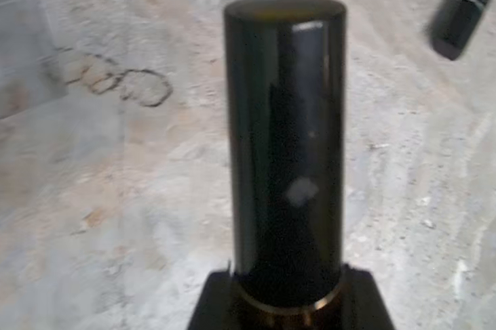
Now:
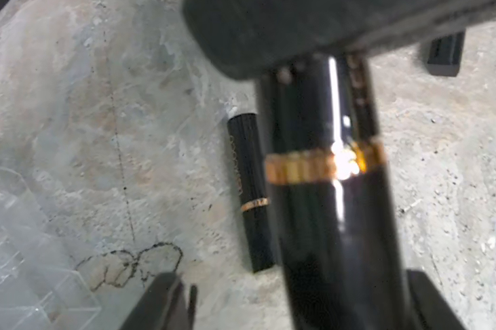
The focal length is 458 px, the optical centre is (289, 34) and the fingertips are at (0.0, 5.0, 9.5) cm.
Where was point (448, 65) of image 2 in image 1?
[454, 48]
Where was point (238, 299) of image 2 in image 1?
[212, 157]
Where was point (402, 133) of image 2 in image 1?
[394, 84]
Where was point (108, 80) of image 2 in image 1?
out of view
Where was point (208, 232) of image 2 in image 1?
[203, 84]
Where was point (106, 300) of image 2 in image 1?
[76, 99]
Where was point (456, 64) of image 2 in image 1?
[458, 52]
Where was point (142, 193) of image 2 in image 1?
[146, 13]
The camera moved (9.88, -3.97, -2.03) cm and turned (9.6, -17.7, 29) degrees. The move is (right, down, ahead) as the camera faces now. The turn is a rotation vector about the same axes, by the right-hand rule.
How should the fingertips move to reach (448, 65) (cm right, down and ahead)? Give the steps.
Same point in image 1: (454, 48)
Lens distortion: small
Corrected for the turn = (454, 48) rotated by (-9.6, 17.7, -29) degrees = (638, -5)
Parallax in x = 638 − 448 = 190 px
Pixels from centre = 638 − 289 = 349 px
Depth = (focal length × move right − pixels from centre × move ahead) ÷ parallax = (458 × 9.88 − 349 × (-2.03)) ÷ 190 = (4525.04 − (-708.47)) ÷ 190 = 5233.51 ÷ 190 = 27.5 cm
Right of the camera ≈ 9.7 cm
Down from the camera ≈ 1.7 cm
From the fingertips = (right, down, depth) − fingertips = (9.7, 1.7, 27.5) − (0.0, 5.0, 9.5) = (9.7, -3.3, 18.0) cm
Would the fingertips close on that exact spot? no
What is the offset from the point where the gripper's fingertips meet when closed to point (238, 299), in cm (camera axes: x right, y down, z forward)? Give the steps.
Same point in image 1: (212, 157)
Lens distortion: small
Corrected for the turn = (212, 157) rotated by (-9.6, 17.7, -29) degrees = (444, 232)
Parallax in x = 444 − 238 = 206 px
Pixels from centre = 444 − 289 = 155 px
Depth = (focal length × move right − pixels from centre × move ahead) ÷ parallax = (458 × 9.88 − 155 × (-2.03)) ÷ 206 = (4525.04 − (-314.65)) ÷ 206 = 4839.69 ÷ 206 = 23.5 cm
Right of the camera ≈ -2.6 cm
Down from the camera ≈ 12.7 cm
From the fingertips = (right, down, depth) − fingertips = (-2.6, 12.7, 23.5) − (0.0, 5.0, 9.5) = (-2.6, 7.7, 14.0) cm
Would the fingertips close on that exact spot? no
